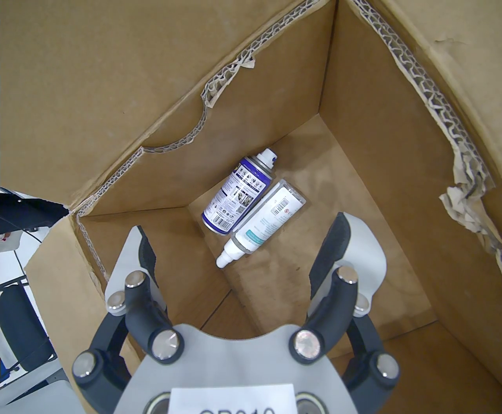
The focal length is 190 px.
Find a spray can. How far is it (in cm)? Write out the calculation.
Pixel: (251, 177)
Edges: (212, 230), (271, 150)
Span in the image = sqrt((271 - 212)^2 + (230 - 150)^2) = 99 px
True span: about 11.8 cm
Depth = focal length * true span / span in the image = 190 * 11.8 / 99 = 22.6 cm
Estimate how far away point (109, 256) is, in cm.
15.7
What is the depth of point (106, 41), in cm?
7.4
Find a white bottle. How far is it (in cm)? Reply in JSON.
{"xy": [283, 200], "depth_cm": 20.8}
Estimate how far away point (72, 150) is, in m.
0.11
